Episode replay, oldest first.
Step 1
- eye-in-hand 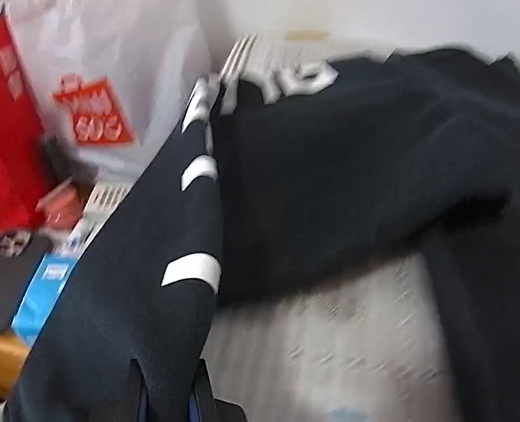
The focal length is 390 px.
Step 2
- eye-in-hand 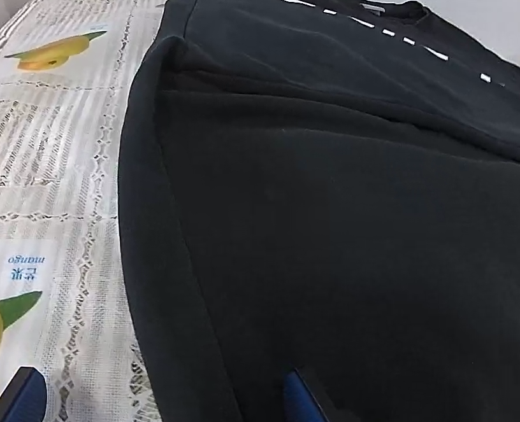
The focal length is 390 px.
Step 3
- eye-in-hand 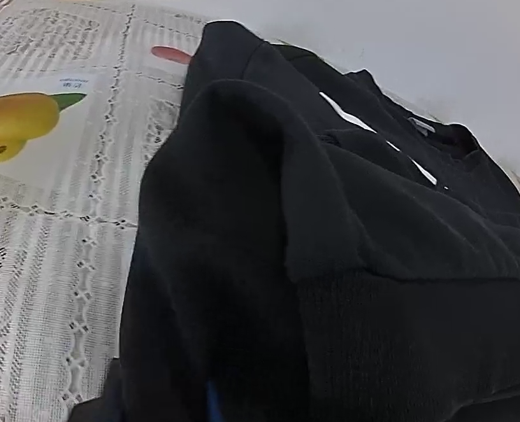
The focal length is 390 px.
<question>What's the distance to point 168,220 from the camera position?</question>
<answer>Approximately 10.8cm</answer>
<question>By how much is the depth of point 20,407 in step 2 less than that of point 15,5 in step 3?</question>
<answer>19.3cm</answer>
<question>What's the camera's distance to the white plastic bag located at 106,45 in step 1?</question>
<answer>Approximately 36.4cm</answer>
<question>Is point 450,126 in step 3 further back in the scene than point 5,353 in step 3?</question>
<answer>Yes</answer>
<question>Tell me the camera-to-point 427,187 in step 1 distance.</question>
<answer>Approximately 19.5cm</answer>
